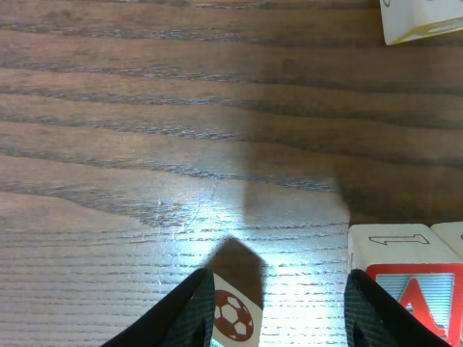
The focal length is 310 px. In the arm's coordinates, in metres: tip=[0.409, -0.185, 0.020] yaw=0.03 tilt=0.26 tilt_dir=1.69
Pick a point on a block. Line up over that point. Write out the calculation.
Block: at (404, 256)
Spot straight below the gripper: (276, 245)
Offset right in the image ≈ 0.038 m
Offset up in the image ≈ 0.010 m (as if seen from straight overhead; perspective puts the point's pixel below the landing spot)
Image right, in the arm's axes = (cos(yaw), sin(yaw)) = (cos(0.03), sin(0.03)) = (1.000, 0.030)
Image up, in the arm's axes = (-sin(yaw), cos(yaw)) = (-0.030, 1.000)
Move = offset right × image right + offset up × image up = 0.038 × (1.000, 0.030) + 0.010 × (-0.030, 1.000) = (0.038, 0.011) m
New position = tip + move = (0.409, -0.185) + (0.038, 0.011) = (0.447, -0.174) m
Distance to move = √(0.038² + 0.011²) = 0.040 m
Lined up before the move (within 0.02 m)? 0.040 ≥ 0.02, so no
